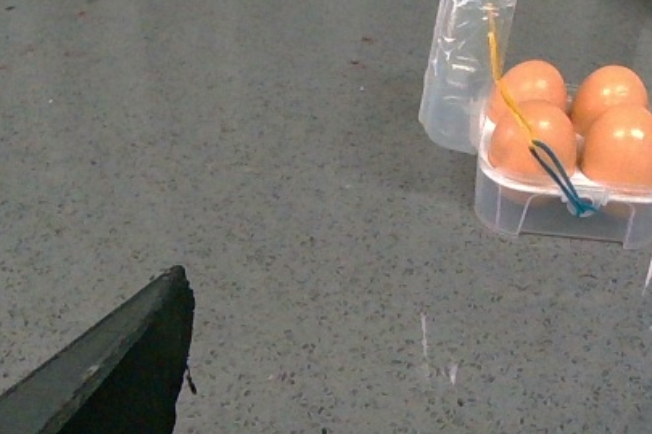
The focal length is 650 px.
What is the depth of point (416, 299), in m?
0.278
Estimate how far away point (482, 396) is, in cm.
23.8
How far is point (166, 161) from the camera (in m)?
0.359
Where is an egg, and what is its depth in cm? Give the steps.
Location: (628, 142)
Opposite edges: (625, 105), (625, 187)
Size in the image = 187 - 105 = 82 px
Physical size ≈ 4.1 cm
Distance from the camera = focal length · physical size / size in the image = 650 · 4.1 / 82 = 32.5 cm
